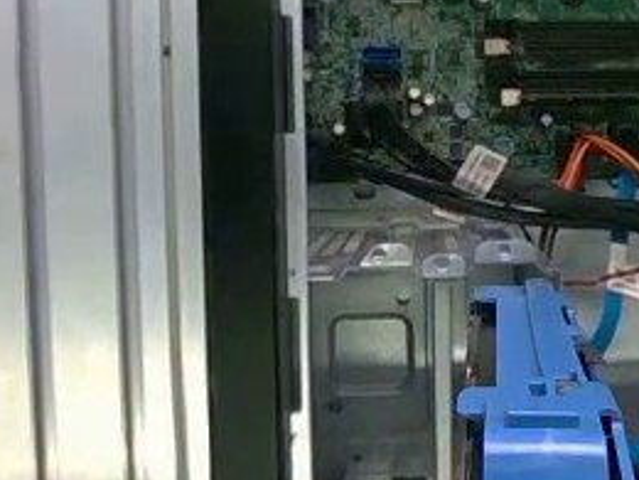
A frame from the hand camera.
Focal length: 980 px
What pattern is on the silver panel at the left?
Straight vertical ridges
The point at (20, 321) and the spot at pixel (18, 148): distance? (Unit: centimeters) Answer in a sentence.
The Euclidean distance from the point at (20, 321) to the spot at pixel (18, 148) measures 7.6 centimeters.
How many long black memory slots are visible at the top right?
Two
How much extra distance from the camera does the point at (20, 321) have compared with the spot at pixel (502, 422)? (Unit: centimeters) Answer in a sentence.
From the viewpoint, the point at (20, 321) is farther than the spot at pixel (502, 422) by approximately 31.5 centimeters.
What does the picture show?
The inside of an open desktop computer, with a metal case, a circuit board, cables and a blue plastic bracket.
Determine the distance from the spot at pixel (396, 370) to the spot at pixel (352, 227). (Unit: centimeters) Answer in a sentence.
The spot at pixel (396, 370) and the spot at pixel (352, 227) sit about 6.9 centimeters from each other.
